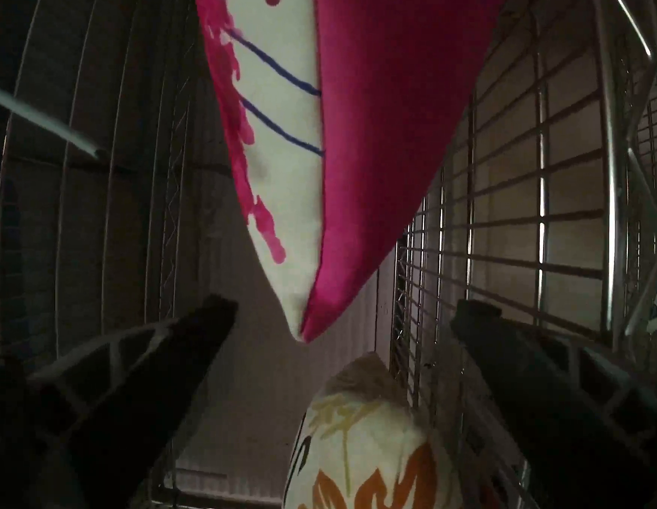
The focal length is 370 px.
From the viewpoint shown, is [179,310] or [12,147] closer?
[12,147]

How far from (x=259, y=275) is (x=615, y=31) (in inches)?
25.57

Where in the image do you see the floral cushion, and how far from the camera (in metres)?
[374, 498], 0.144 metres

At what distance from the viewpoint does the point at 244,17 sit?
4.31 inches

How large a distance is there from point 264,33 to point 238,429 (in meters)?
0.752

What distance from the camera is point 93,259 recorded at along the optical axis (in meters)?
0.394

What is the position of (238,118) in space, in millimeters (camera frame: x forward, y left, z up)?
(133, 34, 51)

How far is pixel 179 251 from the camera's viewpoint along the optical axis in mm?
605

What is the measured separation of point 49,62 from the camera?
0.947 ft

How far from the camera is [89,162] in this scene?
37.3 cm

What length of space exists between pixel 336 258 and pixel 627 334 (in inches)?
3.79

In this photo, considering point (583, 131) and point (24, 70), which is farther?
point (583, 131)

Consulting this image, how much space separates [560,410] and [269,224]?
109 mm

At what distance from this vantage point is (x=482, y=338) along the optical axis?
0.331ft

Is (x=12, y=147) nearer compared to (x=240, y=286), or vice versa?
(x=12, y=147)

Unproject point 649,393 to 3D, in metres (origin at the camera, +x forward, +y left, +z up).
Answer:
(0.056, -0.057, -0.026)

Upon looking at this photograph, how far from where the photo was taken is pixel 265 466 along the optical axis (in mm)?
725

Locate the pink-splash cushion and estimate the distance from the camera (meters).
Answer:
[367,65], 0.107 meters

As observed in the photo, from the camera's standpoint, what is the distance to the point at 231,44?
11.8 centimetres
